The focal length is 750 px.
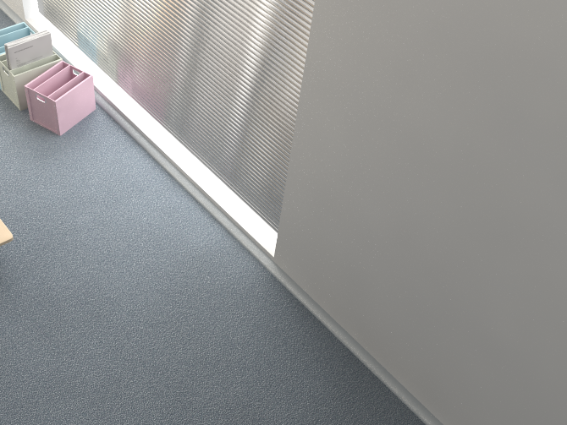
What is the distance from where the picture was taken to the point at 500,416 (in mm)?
2290

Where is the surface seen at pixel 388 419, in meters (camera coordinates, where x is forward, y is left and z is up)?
(2.56, -0.36, -0.71)

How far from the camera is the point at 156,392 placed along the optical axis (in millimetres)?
2521

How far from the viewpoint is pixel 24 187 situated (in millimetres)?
3118

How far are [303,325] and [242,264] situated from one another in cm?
37

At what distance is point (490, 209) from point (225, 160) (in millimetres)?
1336

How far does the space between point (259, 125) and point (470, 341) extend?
3.53 ft

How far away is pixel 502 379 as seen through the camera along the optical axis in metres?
2.21

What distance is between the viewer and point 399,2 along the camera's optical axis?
75.3 inches

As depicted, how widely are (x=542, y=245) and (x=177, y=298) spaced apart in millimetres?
1404

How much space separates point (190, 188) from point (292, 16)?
1.07 m

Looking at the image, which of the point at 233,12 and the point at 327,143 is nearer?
the point at 327,143

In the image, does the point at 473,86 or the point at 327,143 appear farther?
the point at 327,143

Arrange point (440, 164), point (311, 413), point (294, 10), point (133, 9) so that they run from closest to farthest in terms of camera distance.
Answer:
1. point (440, 164)
2. point (294, 10)
3. point (311, 413)
4. point (133, 9)

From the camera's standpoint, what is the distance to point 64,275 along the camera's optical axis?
111 inches

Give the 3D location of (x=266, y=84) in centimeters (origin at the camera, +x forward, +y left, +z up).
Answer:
(261, 6, 44)

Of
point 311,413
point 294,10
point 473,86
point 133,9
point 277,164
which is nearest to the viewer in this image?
point 473,86

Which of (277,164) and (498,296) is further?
(277,164)

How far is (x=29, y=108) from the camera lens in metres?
3.36

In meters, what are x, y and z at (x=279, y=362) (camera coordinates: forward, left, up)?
(2.66, 0.01, -0.54)

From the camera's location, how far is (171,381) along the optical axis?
2.56m

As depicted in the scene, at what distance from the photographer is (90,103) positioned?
3.46 metres

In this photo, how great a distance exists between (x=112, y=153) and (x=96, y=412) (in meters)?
1.29
